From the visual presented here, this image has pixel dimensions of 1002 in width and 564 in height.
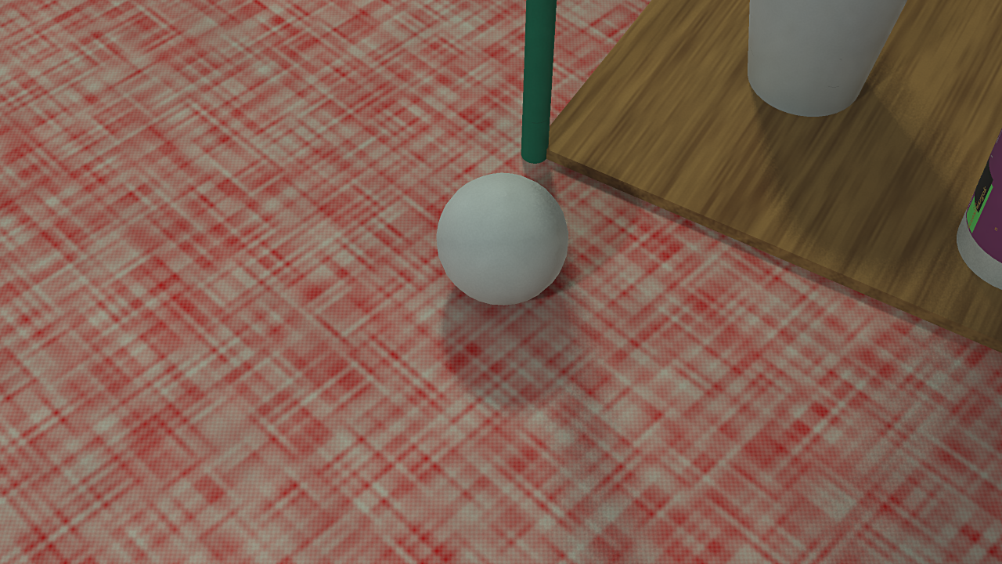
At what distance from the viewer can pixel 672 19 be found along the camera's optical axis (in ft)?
2.225

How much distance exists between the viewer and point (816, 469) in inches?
20.26

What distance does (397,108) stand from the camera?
2.109ft

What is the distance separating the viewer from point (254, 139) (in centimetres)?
62.8

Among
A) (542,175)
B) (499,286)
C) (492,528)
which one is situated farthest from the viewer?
(542,175)

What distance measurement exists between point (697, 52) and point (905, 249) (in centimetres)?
15.5

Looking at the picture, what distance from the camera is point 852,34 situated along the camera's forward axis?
22.94 inches

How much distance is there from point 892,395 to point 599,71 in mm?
224

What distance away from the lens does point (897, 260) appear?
575mm

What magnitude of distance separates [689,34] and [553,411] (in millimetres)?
243

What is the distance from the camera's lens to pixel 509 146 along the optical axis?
24.68 inches

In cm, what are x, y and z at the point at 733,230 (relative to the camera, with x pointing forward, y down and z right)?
(58.8, -2.3, 10.6)

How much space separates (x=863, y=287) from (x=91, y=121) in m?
0.378

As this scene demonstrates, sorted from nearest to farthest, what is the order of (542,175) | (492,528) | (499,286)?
(492,528) < (499,286) < (542,175)

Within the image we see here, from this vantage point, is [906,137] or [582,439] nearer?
[582,439]

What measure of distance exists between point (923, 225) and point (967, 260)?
1.05 inches

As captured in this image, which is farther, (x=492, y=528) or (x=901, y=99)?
(x=901, y=99)

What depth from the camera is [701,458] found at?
51.7 centimetres

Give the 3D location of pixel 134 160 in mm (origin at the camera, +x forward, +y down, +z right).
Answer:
(618, -59, -177)

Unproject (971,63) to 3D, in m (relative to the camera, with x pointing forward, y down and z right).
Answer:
(0.660, -0.113, 0.242)

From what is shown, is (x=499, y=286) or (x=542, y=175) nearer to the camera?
(x=499, y=286)

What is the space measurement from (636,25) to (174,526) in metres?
0.352

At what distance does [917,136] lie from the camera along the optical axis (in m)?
0.625
